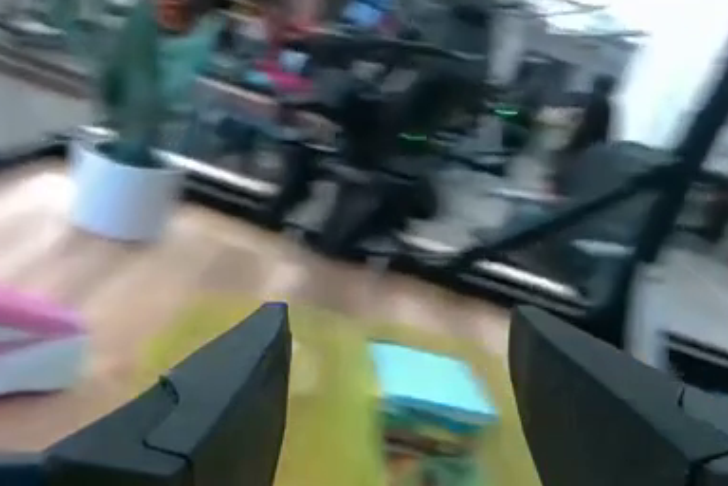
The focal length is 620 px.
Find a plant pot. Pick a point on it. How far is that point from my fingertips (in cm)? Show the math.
Where the fingertips would meet: pixel (411, 337), depth ~ 11.0 cm
Plant pot: pixel (126, 196), depth ~ 57.0 cm
Ahead = object depth - fingertip depth = 57.0 - 11.0 = 46.0 cm
Right of the fingertips ~ -22.3 cm
Down from the fingertips ~ -5.0 cm
Distance = sqrt(ahead**2 + right**2 + down**2) = sqrt(46.0**2 + (-22.3)**2 + (-5.0)**2) = 51.4 cm
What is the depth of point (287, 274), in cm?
64.0
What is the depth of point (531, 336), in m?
0.095
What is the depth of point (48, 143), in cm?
72.7
